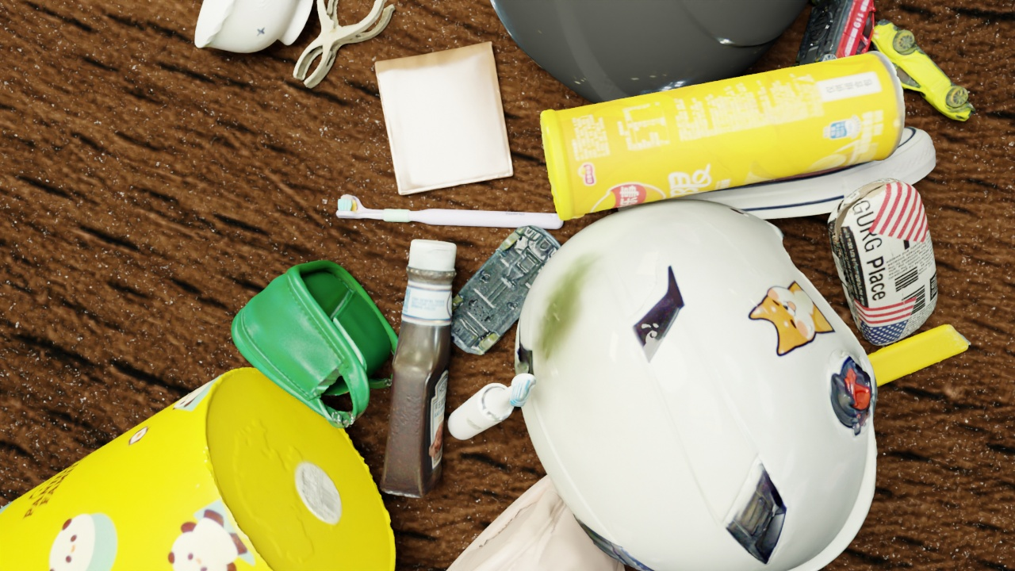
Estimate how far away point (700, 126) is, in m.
0.429
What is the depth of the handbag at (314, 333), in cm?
55.9
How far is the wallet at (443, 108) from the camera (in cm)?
61.2
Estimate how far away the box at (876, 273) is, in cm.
54.9
